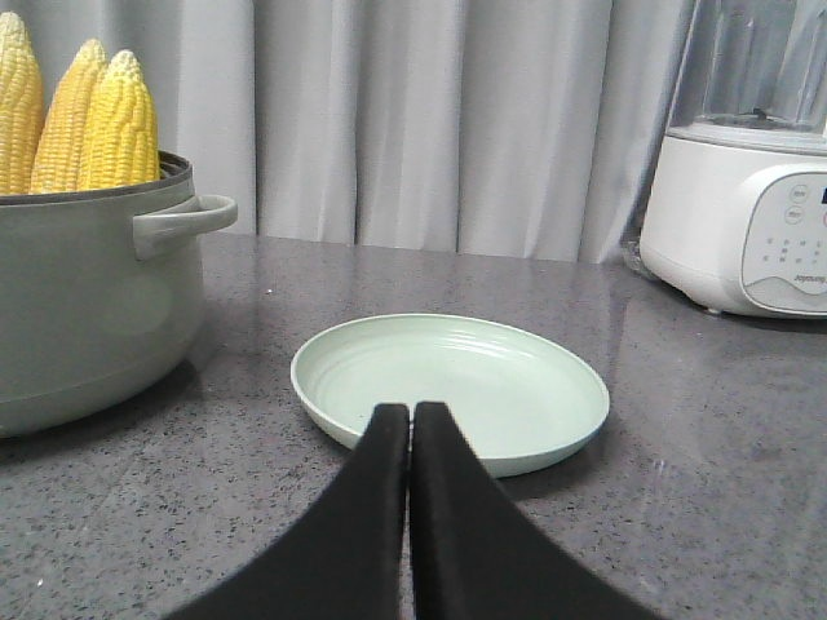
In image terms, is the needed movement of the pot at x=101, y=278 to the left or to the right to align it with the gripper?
right
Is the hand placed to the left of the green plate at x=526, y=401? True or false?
True
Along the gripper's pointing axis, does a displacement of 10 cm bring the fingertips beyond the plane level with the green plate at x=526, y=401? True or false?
False
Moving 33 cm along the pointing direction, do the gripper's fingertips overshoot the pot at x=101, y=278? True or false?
True
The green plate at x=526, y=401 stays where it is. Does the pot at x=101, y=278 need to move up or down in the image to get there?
down
